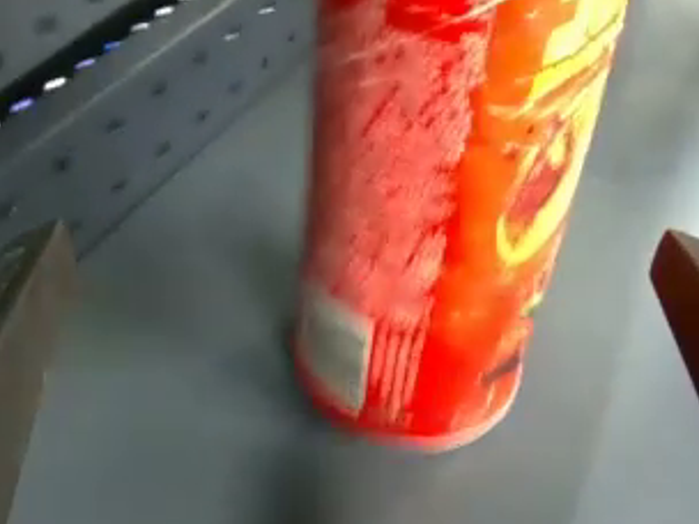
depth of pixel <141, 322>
roughly 24.0 centimeters

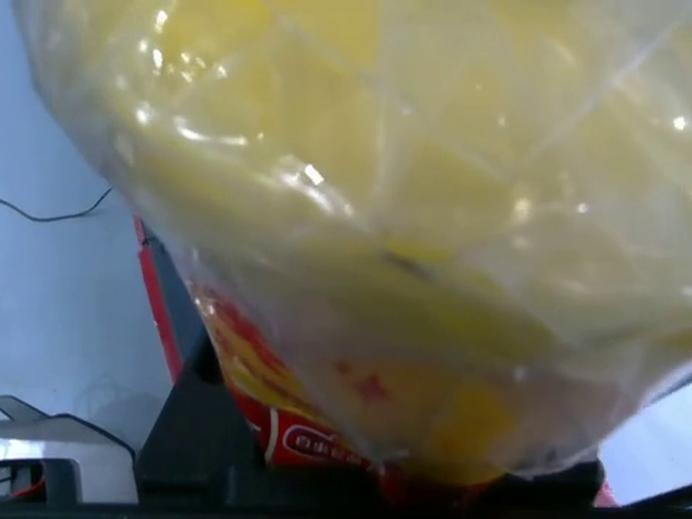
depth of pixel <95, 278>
roughly 118.3 centimeters

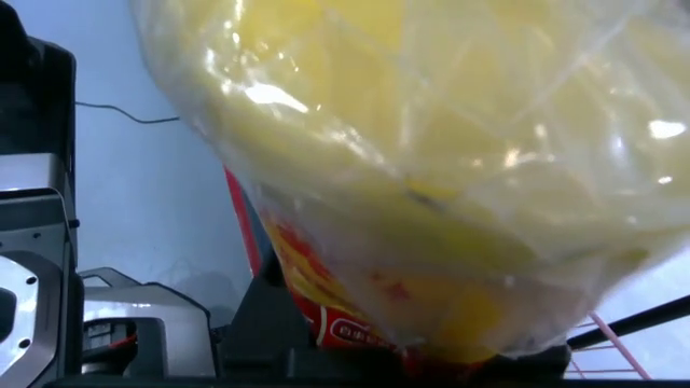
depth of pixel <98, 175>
roughly 114.1 centimeters

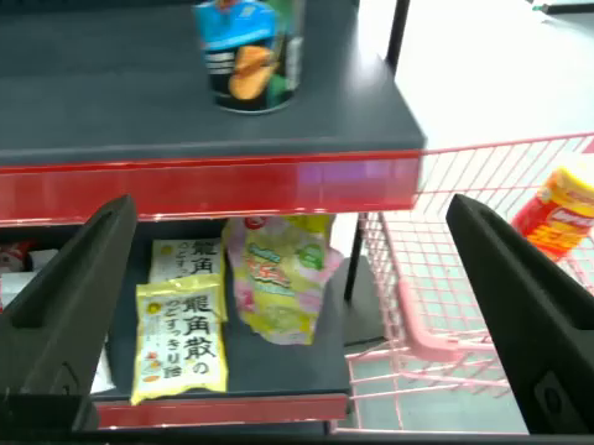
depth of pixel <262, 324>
roughly 55.7 centimeters

